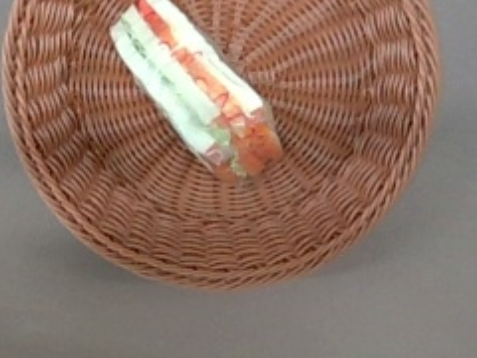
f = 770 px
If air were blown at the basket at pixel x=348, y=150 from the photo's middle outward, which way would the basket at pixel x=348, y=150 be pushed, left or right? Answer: right
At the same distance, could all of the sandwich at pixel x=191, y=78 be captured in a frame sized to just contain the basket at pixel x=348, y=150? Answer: yes
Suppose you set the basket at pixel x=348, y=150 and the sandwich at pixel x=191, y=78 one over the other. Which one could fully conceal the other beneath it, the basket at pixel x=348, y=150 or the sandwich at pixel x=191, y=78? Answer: the basket
